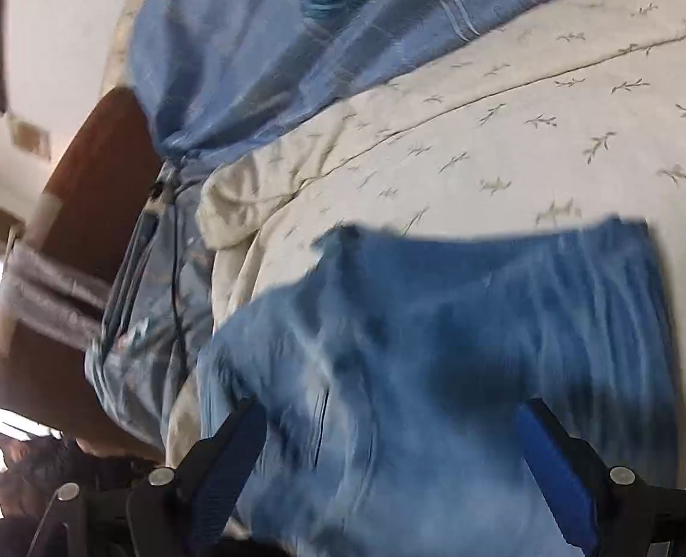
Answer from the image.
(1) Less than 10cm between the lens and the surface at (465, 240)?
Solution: no
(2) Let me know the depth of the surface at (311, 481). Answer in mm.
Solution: 232mm
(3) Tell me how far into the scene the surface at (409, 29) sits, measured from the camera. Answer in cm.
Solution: 32.0cm
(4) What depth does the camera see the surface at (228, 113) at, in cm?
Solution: 48.7cm
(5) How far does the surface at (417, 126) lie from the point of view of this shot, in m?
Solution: 0.313m
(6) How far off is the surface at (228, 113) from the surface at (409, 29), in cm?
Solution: 29.2cm
